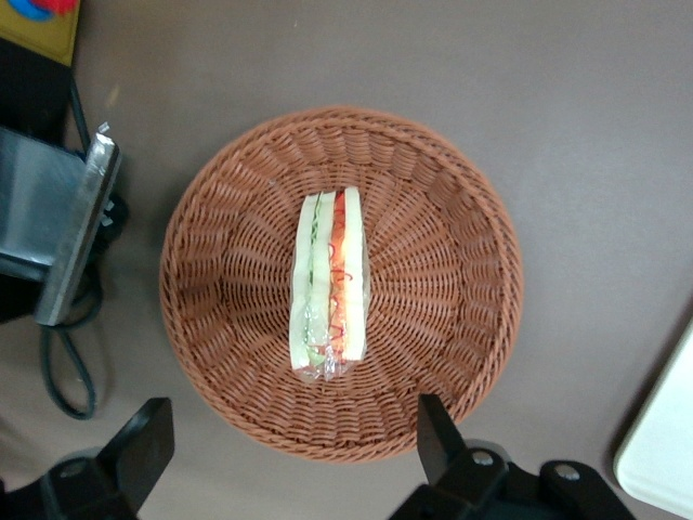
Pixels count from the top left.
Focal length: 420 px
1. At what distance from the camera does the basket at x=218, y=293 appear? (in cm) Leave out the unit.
38.6
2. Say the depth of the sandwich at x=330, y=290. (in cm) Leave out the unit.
29.1
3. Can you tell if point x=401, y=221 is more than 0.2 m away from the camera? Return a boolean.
True
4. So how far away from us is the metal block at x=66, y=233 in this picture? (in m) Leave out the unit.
0.315
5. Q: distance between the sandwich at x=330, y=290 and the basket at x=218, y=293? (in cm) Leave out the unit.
14.4
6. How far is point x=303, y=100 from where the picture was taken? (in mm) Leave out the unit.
366
